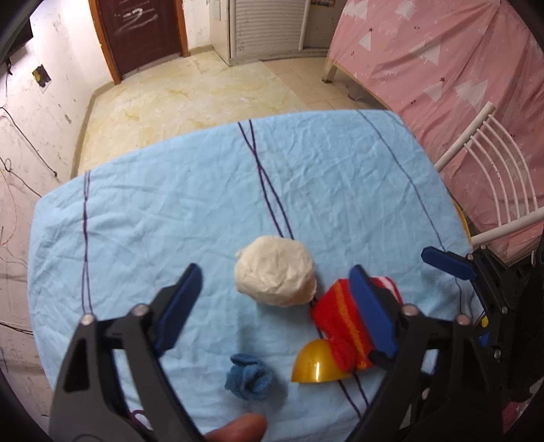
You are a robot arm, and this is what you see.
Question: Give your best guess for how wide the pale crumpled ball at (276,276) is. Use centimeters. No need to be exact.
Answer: 6 cm

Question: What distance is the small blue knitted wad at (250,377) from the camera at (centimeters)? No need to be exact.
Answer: 10 cm

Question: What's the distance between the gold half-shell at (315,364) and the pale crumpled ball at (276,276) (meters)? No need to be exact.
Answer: 0.06 m

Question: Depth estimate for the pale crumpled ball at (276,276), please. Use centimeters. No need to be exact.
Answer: 12 cm

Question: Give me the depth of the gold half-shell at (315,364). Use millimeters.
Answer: 107 mm

